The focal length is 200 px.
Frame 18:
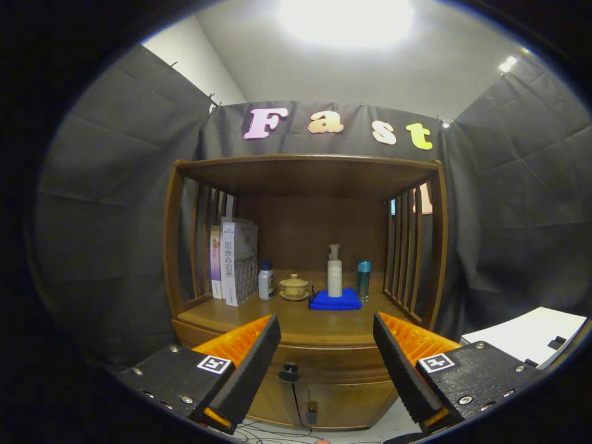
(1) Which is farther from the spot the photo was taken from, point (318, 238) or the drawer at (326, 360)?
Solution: Point (318, 238)
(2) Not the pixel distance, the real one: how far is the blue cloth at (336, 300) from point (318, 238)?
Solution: 9.7 inches
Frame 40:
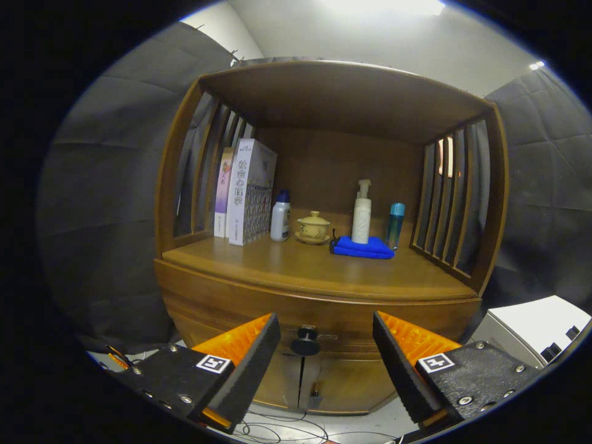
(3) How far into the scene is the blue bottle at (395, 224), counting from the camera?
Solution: 17.9 inches
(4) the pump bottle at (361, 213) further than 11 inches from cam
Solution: Yes
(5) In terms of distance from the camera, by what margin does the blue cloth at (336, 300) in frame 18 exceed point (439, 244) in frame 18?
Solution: 8.6 inches
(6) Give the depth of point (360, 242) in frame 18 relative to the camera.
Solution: 25.1 inches
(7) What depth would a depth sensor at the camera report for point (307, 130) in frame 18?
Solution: 43.8 inches
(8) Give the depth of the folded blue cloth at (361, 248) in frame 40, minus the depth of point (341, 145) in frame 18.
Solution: -25.5 inches
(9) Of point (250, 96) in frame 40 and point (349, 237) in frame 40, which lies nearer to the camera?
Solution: Point (250, 96) in frame 40
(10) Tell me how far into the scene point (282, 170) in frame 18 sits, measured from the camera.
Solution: 15.5 inches
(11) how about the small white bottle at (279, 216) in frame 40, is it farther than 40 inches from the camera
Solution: No
